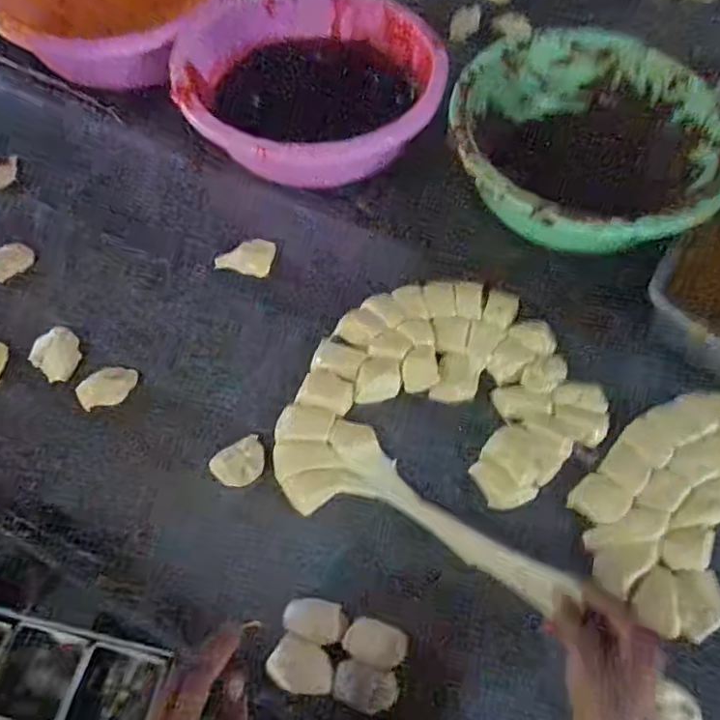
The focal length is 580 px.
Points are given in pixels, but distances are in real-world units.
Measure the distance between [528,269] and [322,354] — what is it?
27.0 cm

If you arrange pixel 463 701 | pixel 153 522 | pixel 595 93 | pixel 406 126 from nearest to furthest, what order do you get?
pixel 463 701, pixel 153 522, pixel 406 126, pixel 595 93

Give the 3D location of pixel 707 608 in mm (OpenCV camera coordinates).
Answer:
(324, 231, 538)

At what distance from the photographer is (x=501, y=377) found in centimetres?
66.1

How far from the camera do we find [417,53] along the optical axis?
0.818 meters

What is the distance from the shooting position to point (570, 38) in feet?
2.507

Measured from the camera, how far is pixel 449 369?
2.183ft

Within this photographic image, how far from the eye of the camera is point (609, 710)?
0.438 m

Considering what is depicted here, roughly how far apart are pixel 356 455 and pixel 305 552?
0.108 m

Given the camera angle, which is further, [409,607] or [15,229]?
[15,229]

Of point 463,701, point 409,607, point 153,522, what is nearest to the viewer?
point 463,701

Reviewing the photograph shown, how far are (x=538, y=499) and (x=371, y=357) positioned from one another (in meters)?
0.237

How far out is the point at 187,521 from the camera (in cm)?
60.6

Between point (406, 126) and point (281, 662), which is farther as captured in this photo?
point (406, 126)

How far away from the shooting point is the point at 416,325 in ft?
2.256

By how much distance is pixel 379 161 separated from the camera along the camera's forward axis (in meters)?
0.740

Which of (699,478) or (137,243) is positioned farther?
(137,243)

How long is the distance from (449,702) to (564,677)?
0.099 metres

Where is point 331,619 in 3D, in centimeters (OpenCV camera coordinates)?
(-2.5, 23.8, 55.2)

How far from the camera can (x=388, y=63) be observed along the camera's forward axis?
83.5 centimetres

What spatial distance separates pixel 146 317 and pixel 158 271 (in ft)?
0.235

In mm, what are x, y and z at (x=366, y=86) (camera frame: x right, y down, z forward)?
(10, -403, 831)

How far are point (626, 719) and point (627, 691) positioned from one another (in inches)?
0.74
